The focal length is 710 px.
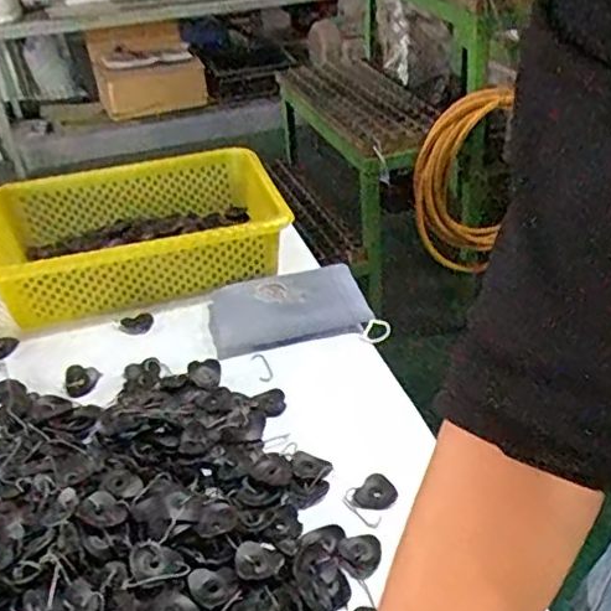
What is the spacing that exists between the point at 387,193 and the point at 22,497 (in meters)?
1.168

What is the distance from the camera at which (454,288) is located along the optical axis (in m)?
1.686

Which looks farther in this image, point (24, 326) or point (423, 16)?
point (423, 16)

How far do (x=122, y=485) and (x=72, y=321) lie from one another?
0.323 meters

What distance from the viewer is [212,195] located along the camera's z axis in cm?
106.5

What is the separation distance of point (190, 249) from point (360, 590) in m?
0.460

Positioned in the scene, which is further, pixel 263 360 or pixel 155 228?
pixel 155 228

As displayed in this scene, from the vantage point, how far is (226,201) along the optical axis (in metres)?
1.069

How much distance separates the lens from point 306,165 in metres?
2.216

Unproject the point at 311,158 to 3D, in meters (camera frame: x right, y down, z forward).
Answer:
(0.022, -0.453, 2.259)

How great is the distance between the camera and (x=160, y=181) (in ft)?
3.438

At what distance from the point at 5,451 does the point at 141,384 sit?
5.47 inches

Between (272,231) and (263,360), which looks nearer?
(263,360)

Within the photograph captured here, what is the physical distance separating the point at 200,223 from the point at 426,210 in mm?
724

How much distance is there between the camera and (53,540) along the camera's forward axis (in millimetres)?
525

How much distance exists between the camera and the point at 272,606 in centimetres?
47.7

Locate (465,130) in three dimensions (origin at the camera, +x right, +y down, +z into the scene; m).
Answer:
(0.344, -0.372, 1.546)

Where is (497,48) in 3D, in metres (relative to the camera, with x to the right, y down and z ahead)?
(0.403, -0.533, 1.521)

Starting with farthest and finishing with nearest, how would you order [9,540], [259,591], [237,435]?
[237,435] → [9,540] → [259,591]

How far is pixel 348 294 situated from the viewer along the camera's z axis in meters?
0.810

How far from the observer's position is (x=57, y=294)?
2.695 ft

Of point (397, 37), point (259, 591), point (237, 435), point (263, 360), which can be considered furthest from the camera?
point (397, 37)

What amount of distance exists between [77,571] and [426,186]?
4.156 ft
